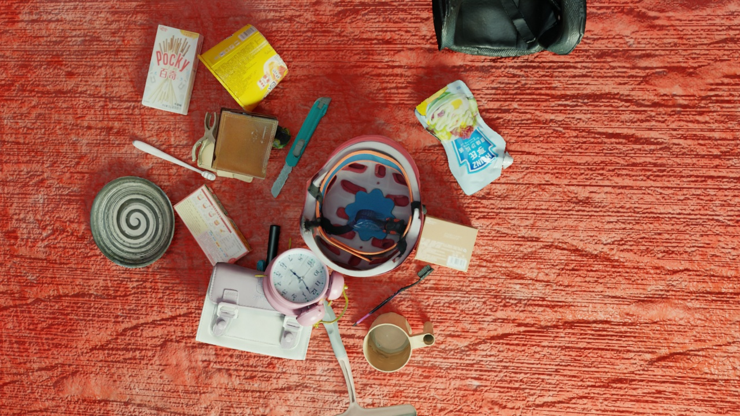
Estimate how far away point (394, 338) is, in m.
0.905
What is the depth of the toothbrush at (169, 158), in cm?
102.8
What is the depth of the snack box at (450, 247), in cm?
93.8
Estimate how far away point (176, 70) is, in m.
1.004
